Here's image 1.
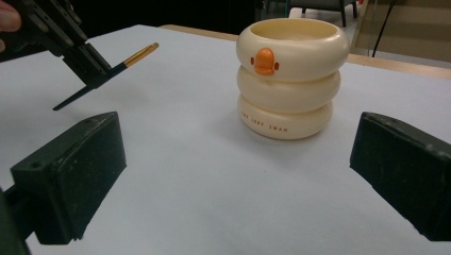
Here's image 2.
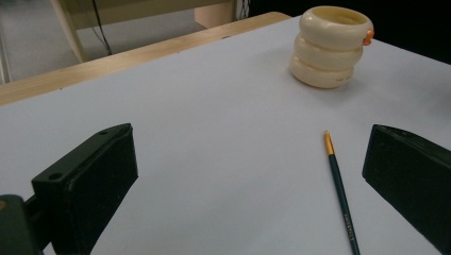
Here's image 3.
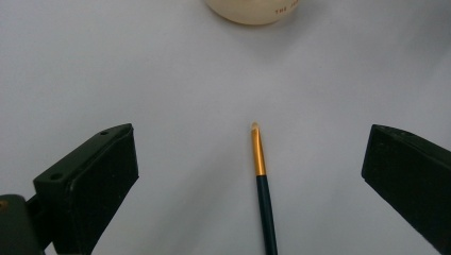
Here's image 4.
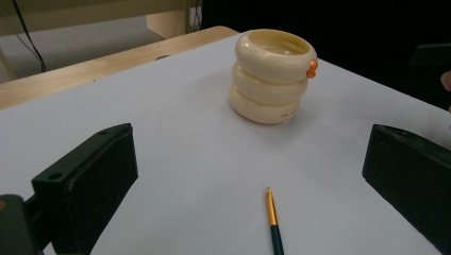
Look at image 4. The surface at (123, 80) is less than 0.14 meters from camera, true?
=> No
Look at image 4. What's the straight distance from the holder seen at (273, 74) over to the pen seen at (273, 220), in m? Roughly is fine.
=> Around 0.15 meters
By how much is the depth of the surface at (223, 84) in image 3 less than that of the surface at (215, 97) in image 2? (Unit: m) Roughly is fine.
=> 0.14 meters
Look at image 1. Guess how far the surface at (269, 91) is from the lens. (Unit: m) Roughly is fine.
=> Around 0.21 meters
